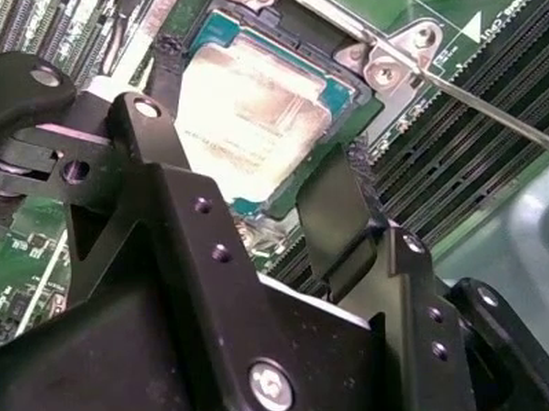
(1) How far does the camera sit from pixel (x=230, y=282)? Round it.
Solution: About 0.07 m
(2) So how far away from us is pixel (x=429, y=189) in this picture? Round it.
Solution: About 0.18 m
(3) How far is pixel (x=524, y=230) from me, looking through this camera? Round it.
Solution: About 0.18 m
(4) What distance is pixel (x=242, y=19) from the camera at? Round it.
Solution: About 0.14 m
